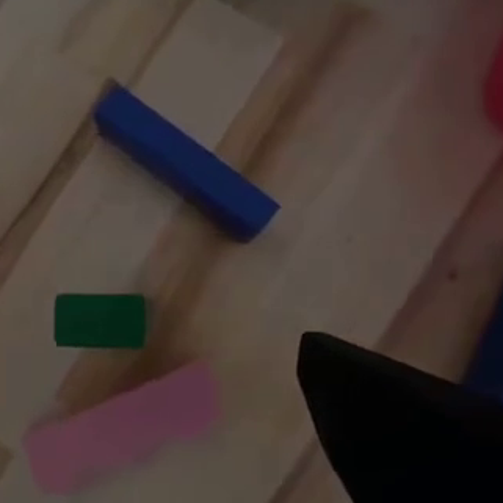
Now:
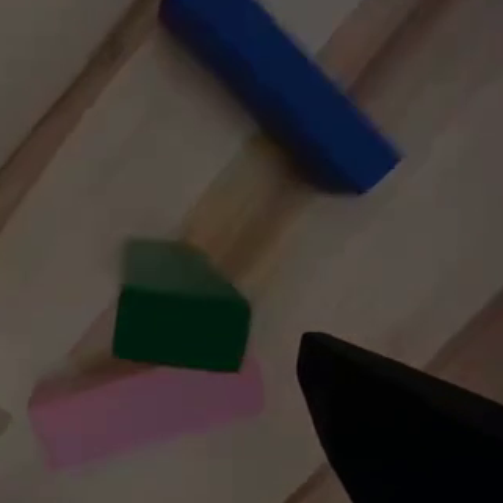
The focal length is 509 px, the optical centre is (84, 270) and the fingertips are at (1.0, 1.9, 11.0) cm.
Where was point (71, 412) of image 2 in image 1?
[58, 440]
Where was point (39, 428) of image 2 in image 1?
[34, 459]
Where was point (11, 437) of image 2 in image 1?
[14, 473]
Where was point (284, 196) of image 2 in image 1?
[210, 251]
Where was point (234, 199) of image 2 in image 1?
[171, 257]
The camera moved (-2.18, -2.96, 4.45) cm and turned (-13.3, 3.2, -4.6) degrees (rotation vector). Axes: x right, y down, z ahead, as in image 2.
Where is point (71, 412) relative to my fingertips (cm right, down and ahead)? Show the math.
In image 1: (58, 440)
Lens distortion: small
Corrected for the turn = (58, 440) rotated by (13.3, -3.2, 4.6) degrees = (23, 313)
Shift in y = 313 - 412 = -99 px
Pixels from centre = 313 - 270 = 43 px
Depth = (focal length * move down - pixels from centre * move ahead) / shift = (509 * (-2.96) - 43 * 4.45) / (-99) = (-1506.64 - 191.35) / (-99) = -1697.99 / (-99) = 17.2 cm
Right of the camera = (x - centre x) * depth / focal length = (71 - 84) * 17.2 / 509 = -0.4 cm
Down from the camera = (y - centre y) * depth / focal length = (412 - 270) * 17.2 / 509 = 4.8 cm
From the fingertips = (right, down, depth) - fingertips = (-0.4, 4.8, 17.2) - (1.0, 1.9, 11.0) = (-1.4, 2.9, 6.2) cm
Between the fingers? no
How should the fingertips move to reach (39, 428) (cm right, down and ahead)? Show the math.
In image 1: (34, 459)
Lens distortion: small
Corrected for the turn = (34, 459) rotated by (13.3, -3.2, 4.6) degrees = (-1, 329)
Shift in y = 329 - 428 = -99 px
Pixels from centre = 329 - 270 = 59 px
Depth = (focal length * move down - pixels from centre * move ahead) / shift = (509 * (-2.96) - 59 * 4.45) / (-99) = (-1506.64 - 262.55) / (-99) = -1769.19 / (-99) = 17.9 cm
Right of the camera = (x - centre x) * depth / focal length = (39 - 84) * 17.9 / 509 = -1.6 cm
Down from the camera = (y - centre y) * depth / focal length = (428 - 270) * 17.9 / 509 = 5.6 cm
From the fingertips = (right, down, depth) - fingertips = (-1.6, 5.6, 17.9) - (1.0, 1.9, 11.0) = (-2.6, 3.7, 6.9) cm
Between the fingers? no
